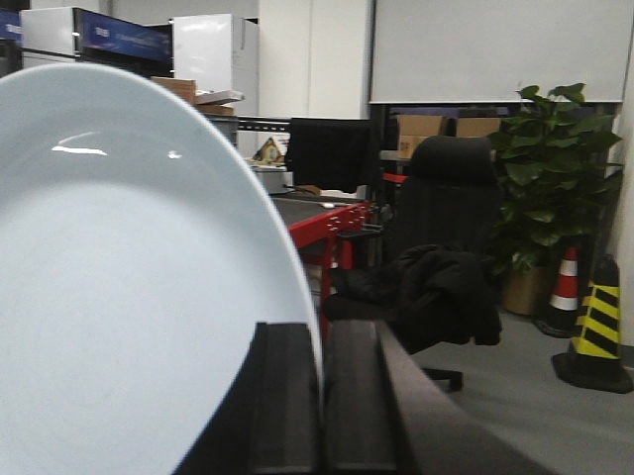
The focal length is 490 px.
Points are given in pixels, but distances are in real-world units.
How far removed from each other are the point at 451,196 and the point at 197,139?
75.97 inches

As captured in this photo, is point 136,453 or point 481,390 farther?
point 481,390

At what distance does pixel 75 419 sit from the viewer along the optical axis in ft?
0.555

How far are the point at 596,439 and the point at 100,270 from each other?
212.3 cm

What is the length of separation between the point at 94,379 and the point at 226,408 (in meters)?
0.109

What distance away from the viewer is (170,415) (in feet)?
0.531

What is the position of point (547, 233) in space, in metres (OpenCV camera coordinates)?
(1.221, 0.058, 2.641)

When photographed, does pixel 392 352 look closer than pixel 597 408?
Yes

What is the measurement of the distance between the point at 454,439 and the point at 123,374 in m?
0.132

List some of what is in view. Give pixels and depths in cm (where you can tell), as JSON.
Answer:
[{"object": "plate", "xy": [130, 297], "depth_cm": 17.3}, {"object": "potted plant", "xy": [550, 178]}]

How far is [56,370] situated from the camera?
0.575 ft

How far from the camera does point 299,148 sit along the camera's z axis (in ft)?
8.189

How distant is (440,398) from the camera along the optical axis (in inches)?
3.32

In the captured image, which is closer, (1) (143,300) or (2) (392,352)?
(2) (392,352)

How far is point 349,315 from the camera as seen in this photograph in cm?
184.7

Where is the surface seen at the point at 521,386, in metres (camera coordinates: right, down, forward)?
(0.895, 0.721, 2.183)

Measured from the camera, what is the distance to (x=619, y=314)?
2.167m

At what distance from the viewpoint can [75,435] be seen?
0.168 metres
